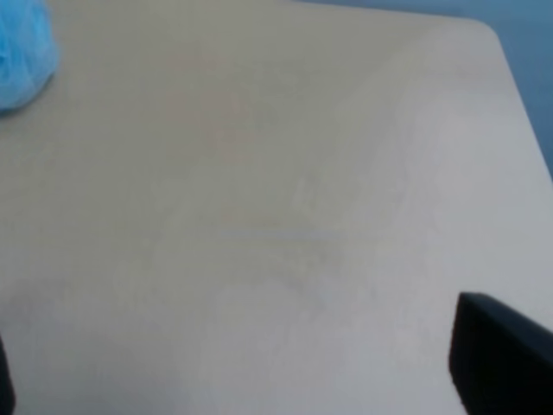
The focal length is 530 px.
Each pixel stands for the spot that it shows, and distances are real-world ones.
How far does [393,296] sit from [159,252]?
184 millimetres

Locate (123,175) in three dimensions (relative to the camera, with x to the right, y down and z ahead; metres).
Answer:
(-0.132, -0.036, 0.445)

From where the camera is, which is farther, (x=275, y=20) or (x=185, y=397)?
(x=275, y=20)

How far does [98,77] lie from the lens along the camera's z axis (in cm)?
50.3

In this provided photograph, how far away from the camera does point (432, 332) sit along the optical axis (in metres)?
0.399

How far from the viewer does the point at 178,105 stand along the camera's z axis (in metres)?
0.495

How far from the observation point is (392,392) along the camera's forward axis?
37.1cm

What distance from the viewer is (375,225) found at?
0.447 m

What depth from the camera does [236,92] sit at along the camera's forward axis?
513 millimetres

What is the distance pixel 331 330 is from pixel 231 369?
0.078 metres

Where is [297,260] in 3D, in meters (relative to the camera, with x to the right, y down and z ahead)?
(0.013, 0.034, 0.420)

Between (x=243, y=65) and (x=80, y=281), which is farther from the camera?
(x=243, y=65)

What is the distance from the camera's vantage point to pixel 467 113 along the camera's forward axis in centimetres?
53.3

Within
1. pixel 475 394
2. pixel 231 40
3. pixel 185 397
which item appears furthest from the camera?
pixel 231 40

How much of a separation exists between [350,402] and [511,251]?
19.5 cm

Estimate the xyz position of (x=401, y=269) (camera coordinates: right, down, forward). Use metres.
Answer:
(0.096, 0.041, 0.426)

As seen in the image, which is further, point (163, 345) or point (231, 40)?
point (231, 40)

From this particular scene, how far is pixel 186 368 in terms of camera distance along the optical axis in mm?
363

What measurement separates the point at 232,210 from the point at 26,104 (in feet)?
0.694

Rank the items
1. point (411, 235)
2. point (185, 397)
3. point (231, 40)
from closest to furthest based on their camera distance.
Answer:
point (185, 397), point (411, 235), point (231, 40)

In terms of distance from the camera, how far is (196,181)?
451mm

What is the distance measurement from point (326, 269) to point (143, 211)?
0.154 m

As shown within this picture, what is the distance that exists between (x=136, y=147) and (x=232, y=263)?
14.0cm
